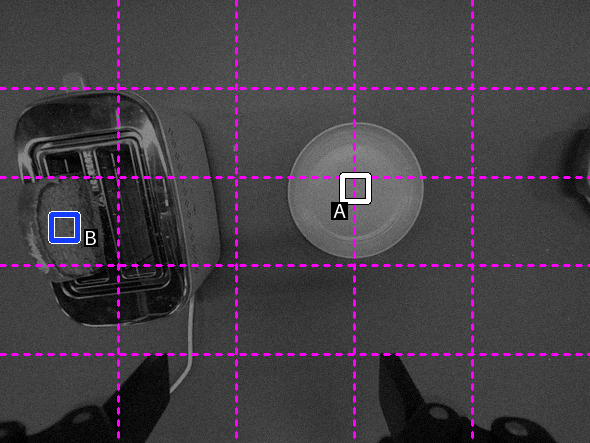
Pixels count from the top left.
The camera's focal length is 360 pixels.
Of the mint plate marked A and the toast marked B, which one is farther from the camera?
The mint plate

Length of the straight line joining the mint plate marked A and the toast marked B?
0.372 m

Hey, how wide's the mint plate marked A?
0.198 m

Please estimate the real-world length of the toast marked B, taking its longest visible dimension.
0.102 m

